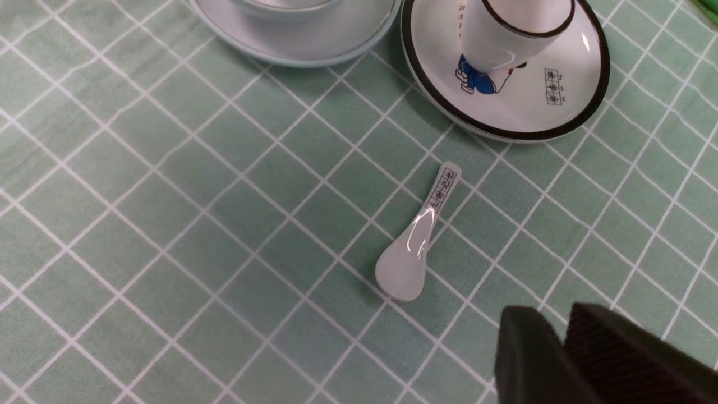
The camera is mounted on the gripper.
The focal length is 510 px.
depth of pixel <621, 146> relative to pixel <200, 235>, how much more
~9.6 cm.
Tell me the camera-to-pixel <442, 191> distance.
~40.2 cm.
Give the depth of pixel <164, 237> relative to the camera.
~36.0 cm.
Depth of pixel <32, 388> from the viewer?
~31.7 cm.
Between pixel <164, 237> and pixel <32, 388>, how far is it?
~12.1 cm.
